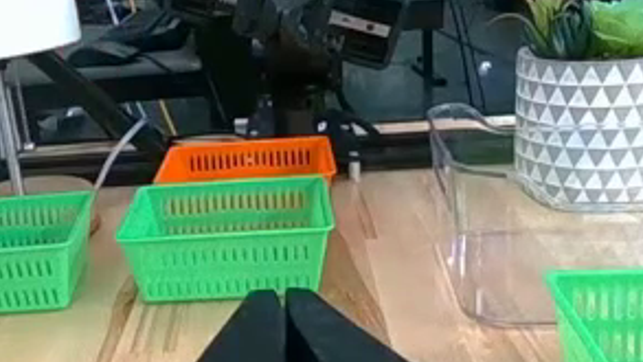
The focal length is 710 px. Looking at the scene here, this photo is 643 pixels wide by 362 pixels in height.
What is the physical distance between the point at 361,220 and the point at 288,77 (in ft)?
0.600

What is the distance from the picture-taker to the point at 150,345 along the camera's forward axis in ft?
1.523

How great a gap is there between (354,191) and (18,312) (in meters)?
0.357

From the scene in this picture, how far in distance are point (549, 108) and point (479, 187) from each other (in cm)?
10.7

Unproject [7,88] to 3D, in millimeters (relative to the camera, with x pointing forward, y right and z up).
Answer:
(644, -298, 88)

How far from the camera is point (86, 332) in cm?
48.1

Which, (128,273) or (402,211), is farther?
(402,211)

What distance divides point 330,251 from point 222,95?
618mm

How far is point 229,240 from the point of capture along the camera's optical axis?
0.493 m

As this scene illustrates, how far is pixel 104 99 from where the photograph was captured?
2.547 ft

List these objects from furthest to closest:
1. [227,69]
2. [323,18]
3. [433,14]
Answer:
[227,69] > [433,14] > [323,18]

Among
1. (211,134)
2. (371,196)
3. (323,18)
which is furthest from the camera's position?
(211,134)

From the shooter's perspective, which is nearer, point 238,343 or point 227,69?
point 238,343

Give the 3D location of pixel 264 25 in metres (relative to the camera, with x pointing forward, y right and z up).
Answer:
(0.576, -0.048, 0.125)

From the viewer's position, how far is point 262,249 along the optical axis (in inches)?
19.62

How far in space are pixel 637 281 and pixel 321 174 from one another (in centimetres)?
28.2

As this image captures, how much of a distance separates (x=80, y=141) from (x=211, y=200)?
1.276 ft

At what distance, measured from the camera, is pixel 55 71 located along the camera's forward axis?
72.7cm

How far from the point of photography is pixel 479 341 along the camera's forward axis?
470mm

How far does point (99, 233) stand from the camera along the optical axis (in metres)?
0.650

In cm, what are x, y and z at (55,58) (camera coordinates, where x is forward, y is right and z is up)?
(72.5, -28.1, 13.0)

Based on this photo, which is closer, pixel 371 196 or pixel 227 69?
pixel 371 196

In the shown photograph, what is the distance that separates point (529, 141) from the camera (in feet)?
2.279
